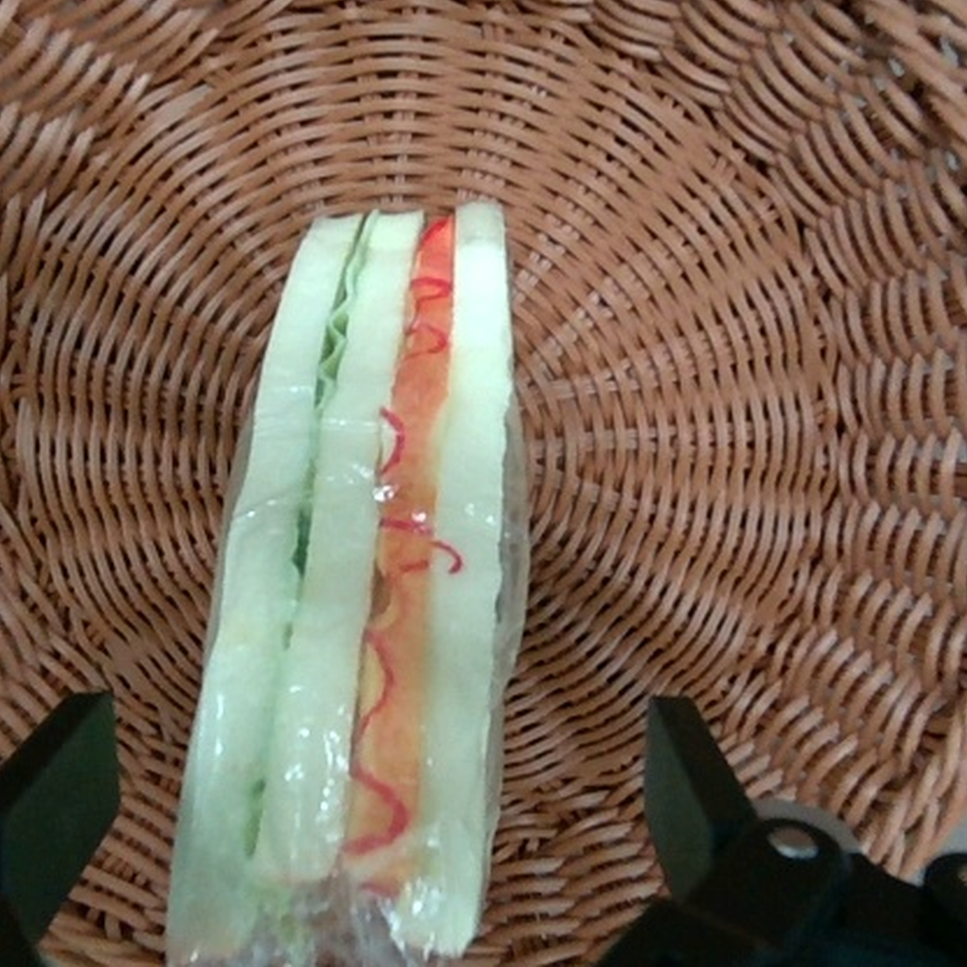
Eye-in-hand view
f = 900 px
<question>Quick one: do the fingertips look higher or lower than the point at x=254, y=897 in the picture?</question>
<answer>The fingertips are higher in the picture.</answer>
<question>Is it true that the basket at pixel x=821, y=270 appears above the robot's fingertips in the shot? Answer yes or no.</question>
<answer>Yes.</answer>
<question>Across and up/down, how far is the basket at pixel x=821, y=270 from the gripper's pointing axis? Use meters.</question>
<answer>Move 0.104m to the right and 0.079m up.</answer>
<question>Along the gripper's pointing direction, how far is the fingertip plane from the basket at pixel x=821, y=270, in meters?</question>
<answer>About 0.073m along the axis.</answer>
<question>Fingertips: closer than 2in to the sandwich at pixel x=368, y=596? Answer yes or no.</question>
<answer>Yes</answer>
